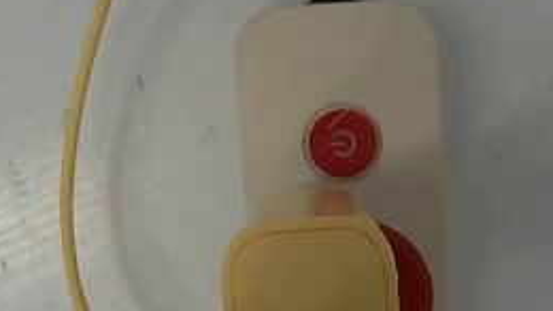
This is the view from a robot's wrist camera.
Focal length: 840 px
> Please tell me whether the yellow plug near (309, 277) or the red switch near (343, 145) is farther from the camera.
The red switch.
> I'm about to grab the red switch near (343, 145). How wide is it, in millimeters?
About 17mm.
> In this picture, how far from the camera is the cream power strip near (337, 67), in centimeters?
About 18.5cm.
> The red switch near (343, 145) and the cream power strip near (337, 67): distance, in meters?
About 0.017m.
